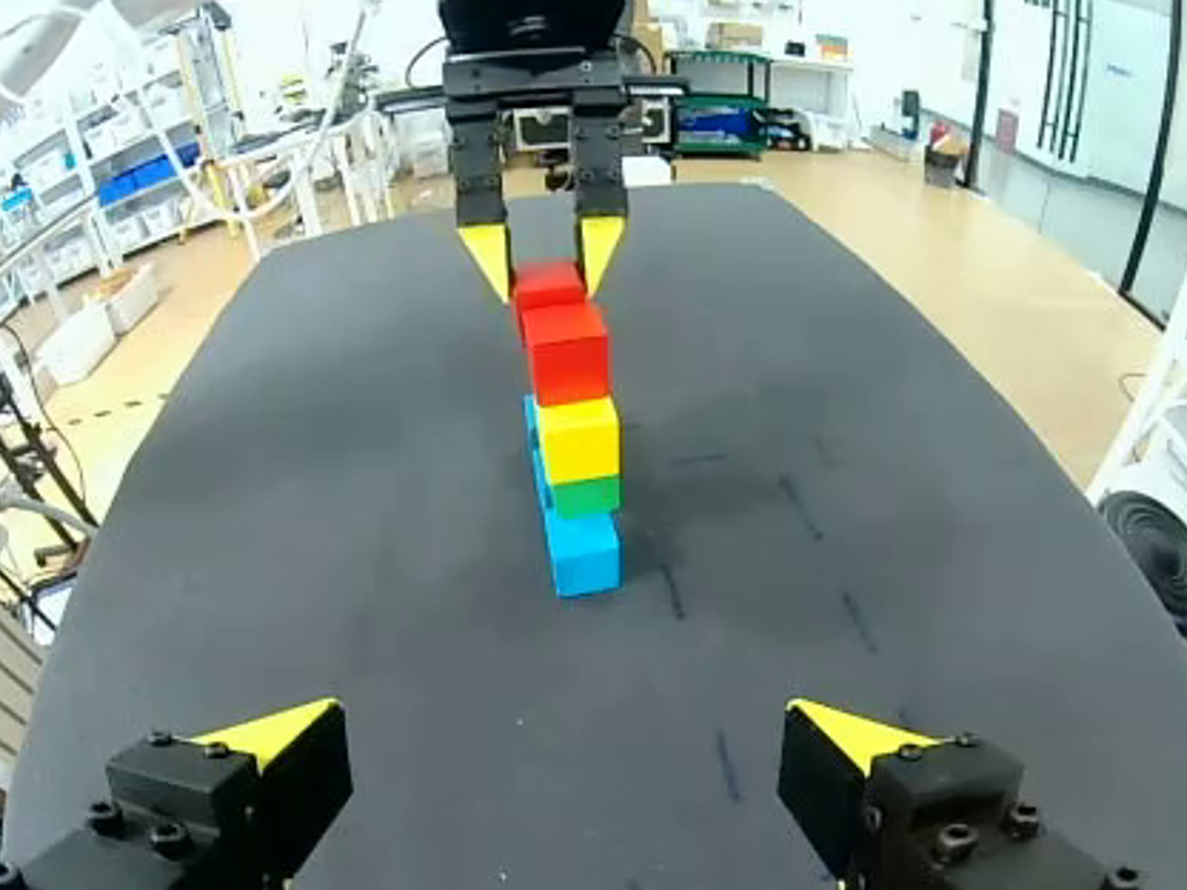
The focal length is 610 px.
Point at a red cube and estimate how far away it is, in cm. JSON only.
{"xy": [563, 335], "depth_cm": 22.1}
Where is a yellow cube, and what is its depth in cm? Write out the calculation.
Pixel: (577, 432)
Edges: (575, 404), (587, 480)
Apparent span = √((587 - 575)² + (480 - 404)²) = 77 px
Physical span ≈ 3.2 cm
Depth = focal length · physical span / apparent span = 610 · 3.2 / 77 = 25.4 cm
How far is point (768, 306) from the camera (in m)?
0.468
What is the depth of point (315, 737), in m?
0.086
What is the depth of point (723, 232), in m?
0.587
